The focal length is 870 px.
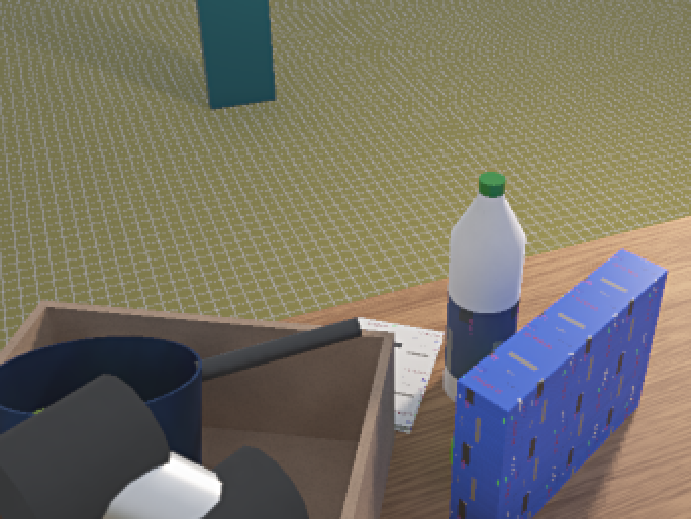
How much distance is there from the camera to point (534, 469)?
0.901 m

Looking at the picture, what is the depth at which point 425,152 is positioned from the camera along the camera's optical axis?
2964 millimetres

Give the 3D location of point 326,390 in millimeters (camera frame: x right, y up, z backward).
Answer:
(-20, -150, -1016)

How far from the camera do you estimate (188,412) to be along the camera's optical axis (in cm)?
87.2

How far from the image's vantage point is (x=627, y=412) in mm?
1060

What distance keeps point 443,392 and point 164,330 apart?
357mm

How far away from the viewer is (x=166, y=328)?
3.297ft

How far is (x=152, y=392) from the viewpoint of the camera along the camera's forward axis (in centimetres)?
99.9

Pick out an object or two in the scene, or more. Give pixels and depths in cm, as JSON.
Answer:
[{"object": "box", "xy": [550, 398], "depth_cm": 85.4}, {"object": "bottle", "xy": [481, 279], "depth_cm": 97.7}]

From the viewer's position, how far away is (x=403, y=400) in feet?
3.600

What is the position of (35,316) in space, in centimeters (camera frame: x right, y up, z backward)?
(-33.6, -6.1, -100.7)

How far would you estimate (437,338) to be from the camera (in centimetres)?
119.1
